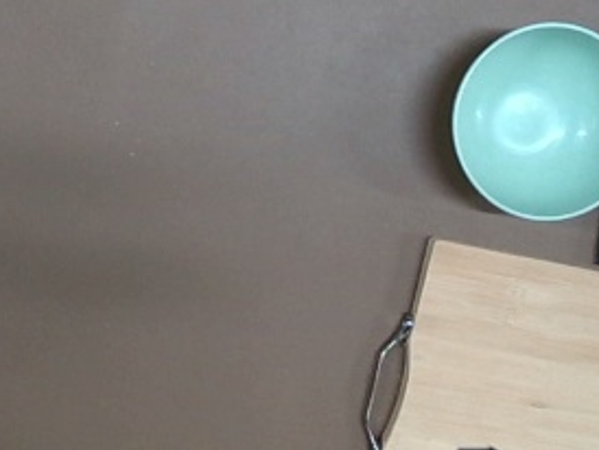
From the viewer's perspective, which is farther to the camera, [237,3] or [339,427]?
[339,427]

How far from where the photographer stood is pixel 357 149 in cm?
61.4

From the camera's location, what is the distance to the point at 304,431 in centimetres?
64.5

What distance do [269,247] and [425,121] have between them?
0.478 ft

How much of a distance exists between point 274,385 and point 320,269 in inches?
3.66

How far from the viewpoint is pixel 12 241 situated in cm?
60.2

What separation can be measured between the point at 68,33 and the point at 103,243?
0.152 meters

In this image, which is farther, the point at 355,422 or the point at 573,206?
the point at 355,422

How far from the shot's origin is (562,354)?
0.643m

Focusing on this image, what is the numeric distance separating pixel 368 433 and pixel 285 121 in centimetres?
24.2

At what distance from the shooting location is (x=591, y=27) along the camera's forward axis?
0.614m

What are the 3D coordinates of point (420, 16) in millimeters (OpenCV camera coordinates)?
(87, -150, 601)

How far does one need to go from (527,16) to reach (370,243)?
20.0cm

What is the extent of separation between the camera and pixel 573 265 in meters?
0.633

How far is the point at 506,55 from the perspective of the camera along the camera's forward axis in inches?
23.00

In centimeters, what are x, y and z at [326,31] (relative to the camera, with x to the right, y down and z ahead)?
(1.9, -13.9, 59.7)

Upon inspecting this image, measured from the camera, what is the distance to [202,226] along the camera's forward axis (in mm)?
613

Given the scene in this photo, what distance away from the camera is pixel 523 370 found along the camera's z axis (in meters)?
0.642

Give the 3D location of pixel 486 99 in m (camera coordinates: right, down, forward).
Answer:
(0.132, -0.090, 0.600)

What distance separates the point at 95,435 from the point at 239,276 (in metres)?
0.160
